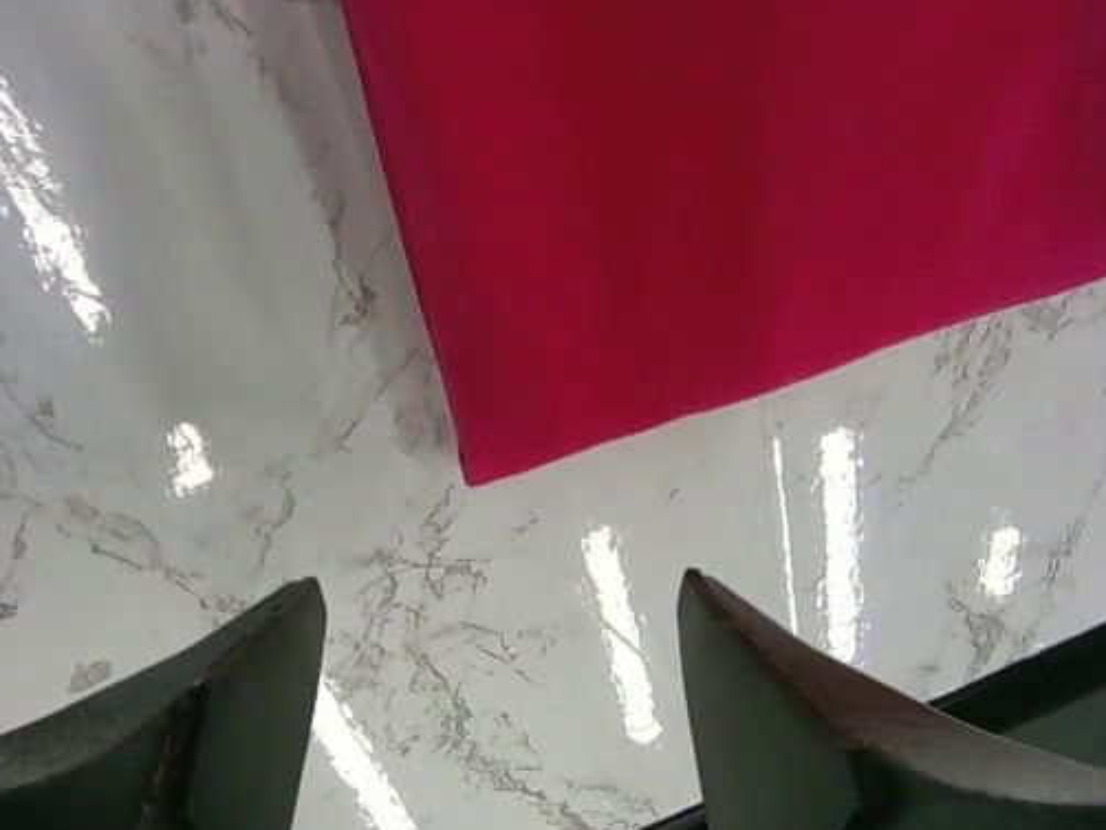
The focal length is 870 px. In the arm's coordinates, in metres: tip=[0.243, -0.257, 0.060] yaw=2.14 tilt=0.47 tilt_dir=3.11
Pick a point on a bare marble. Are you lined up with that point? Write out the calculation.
Bare marble: pixel (113, 388)
Going straight down, the gripper lands at: (436, 474)
Gap right in the image ≈ -0.060 m
Gap up in the image ≈ 0.028 m
Image right, in the arm's axes = (cos(yaw), sin(yaw)) = (cos(2.14), sin(2.14)) = (-0.539, 0.842)
Image up, in the arm's axes = (-sin(yaw), cos(yaw)) = (-0.842, -0.539)
Move = gap right × image right + gap up × image up = -0.060 × (-0.539, 0.842) + 0.028 × (-0.842, -0.539) = (0.009, -0.066) m
Goal = tip + move = (0.243, -0.257) + (0.009, -0.066) = (0.252, -0.323) m
Distance to move = √(0.009² + (-0.066)²) = 0.067 m
Lined up (within 0.02 m)? 0.067 ≥ 0.02, so no
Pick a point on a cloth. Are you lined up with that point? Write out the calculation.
Cloth: pixel (692, 181)
Going straight down, the gripper lands at: (436, 474)
Gap right in the image ≈ 0.048 m
Gap up in the image ≈ 0.062 m
Image right, in the arm's axes = (cos(yaw), sin(yaw)) = (cos(2.14), sin(2.14)) = (-0.539, 0.842)
Image up, in the arm's axes = (-sin(yaw), cos(yaw)) = (-0.842, -0.539)
Move = gap right × image right + gap up × image up = 0.048 × (-0.539, 0.842) + 0.062 × (-0.842, -0.539) = (-0.078, 0.007) m
Goal = tip + move = (0.243, -0.257) + (-0.078, 0.007) = (0.165, -0.250) m
Distance to move = √((-0.078)² + 0.007²) = 0.078 m
Lined up (within 0.02 m)? 0.078 ≥ 0.02, so no
